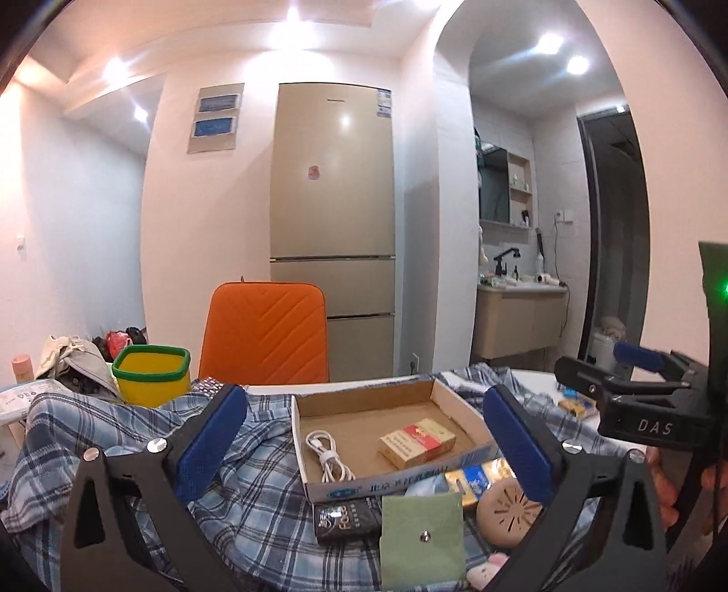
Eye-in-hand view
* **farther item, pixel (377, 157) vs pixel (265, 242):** Pixel (265, 242).
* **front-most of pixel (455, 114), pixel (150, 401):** Pixel (150, 401).
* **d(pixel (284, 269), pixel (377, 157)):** 61.1 cm.
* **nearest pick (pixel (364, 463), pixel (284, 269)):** Pixel (364, 463).
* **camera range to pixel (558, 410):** 33.2 cm.
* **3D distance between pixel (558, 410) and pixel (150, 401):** 62.4 cm.
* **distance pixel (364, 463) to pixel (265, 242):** 143.3 cm.
